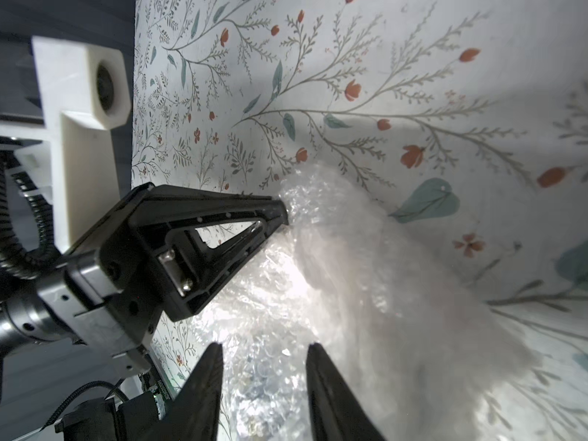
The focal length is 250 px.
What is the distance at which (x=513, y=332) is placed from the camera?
117 millimetres

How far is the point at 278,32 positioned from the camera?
7.78 inches

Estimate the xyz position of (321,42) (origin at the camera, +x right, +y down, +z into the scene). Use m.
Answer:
(0.018, -0.115, 0.172)

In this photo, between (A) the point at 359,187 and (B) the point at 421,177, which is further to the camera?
(A) the point at 359,187

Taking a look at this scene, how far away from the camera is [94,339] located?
101mm

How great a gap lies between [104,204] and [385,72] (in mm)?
172

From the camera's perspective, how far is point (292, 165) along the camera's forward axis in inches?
7.65

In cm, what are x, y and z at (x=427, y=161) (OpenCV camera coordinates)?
(6.7, -2.9, 13.5)

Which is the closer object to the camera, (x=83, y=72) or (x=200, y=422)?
(x=200, y=422)

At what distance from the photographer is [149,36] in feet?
1.273

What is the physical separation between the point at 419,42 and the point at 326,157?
0.073 m

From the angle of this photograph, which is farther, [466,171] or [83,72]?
[466,171]

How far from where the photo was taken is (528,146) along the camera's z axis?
11.1 centimetres

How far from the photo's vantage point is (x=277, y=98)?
20.2 cm

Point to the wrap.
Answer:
(344, 267)

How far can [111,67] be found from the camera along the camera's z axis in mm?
105

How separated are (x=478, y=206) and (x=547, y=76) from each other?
51 mm

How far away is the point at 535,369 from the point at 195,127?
33.3cm
